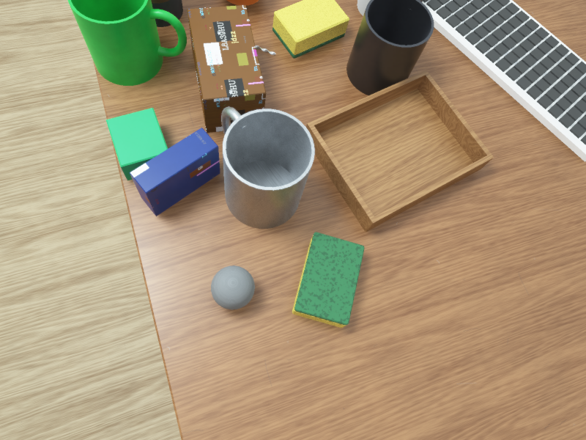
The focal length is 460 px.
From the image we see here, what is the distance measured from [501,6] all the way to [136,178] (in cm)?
58.0

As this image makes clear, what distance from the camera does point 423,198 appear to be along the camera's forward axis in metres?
0.55

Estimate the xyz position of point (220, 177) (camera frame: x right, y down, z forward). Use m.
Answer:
(-0.086, -0.050, 0.540)

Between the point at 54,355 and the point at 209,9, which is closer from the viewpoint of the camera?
the point at 209,9

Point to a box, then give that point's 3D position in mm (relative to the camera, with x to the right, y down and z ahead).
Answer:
(177,171), at (-118, -49, 465)

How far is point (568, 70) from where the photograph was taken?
647 millimetres

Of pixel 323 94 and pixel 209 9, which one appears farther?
pixel 323 94

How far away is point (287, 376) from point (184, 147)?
0.857 feet

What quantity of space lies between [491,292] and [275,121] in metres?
0.32

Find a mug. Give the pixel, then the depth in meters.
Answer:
(126, 39), 0.500 meters

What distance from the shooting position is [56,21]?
161.3 centimetres

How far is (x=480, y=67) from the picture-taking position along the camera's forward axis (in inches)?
25.37

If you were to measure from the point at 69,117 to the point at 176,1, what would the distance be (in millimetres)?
1071

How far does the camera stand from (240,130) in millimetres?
465

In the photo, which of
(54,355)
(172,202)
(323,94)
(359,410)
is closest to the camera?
(359,410)

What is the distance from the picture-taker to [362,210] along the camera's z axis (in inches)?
20.32

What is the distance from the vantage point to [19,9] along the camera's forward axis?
5.290 feet

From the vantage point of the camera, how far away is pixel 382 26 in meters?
0.60

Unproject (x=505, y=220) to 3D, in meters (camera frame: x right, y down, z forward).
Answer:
(0.263, 0.000, 0.565)

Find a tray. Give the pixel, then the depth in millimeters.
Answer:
[396, 149], 579 millimeters
